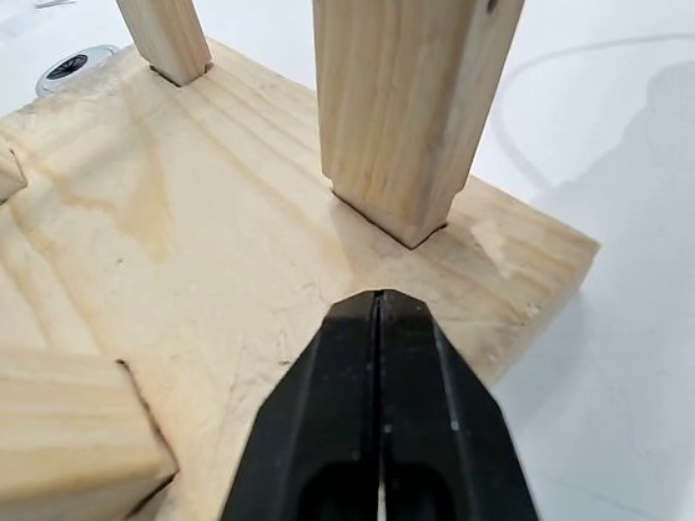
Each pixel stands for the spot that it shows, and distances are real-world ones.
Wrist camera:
The distance of pixel 161,497 from pixel 141,91 is about 18 cm.
The distance of pixel 343,100 from pixel 228,337 is about 7 cm.
The distance of pixel 693,395 from pixel 411,117 is about 10 cm.
Pixel 161,497 is at a depth of 9 cm.
Measured from the camera, pixel 693,395 is 9 cm away.
From the viewpoint of this photo, pixel 343,100 is 10 cm away.
In this image, the depth of pixel 411,117 is roughly 9 cm.
